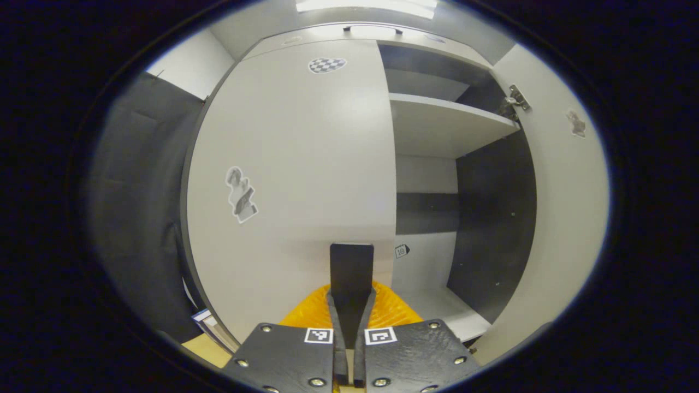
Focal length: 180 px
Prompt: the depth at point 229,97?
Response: about 17.1 cm

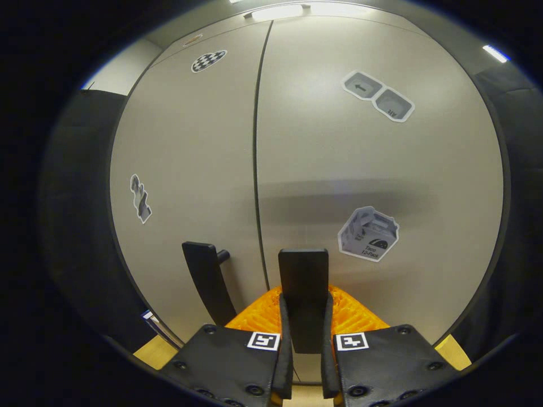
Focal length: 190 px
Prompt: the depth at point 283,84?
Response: about 12.4 cm

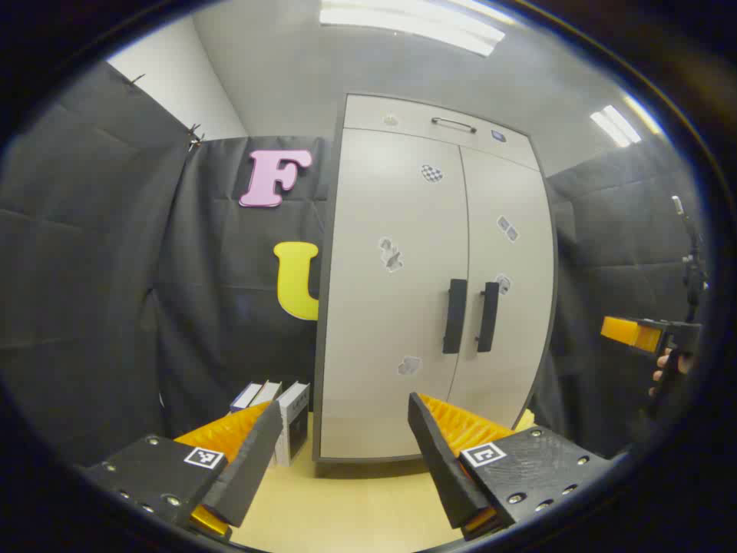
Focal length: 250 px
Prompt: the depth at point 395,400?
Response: about 43.4 cm

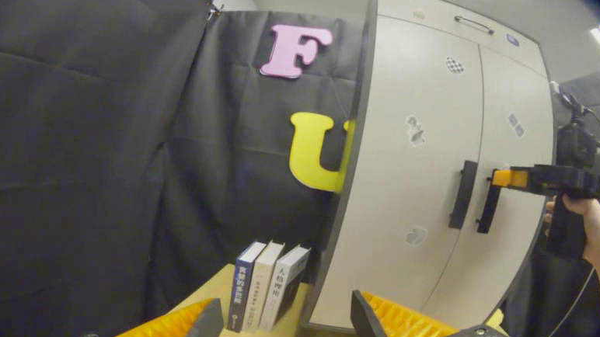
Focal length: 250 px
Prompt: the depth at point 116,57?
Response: about 57.2 cm

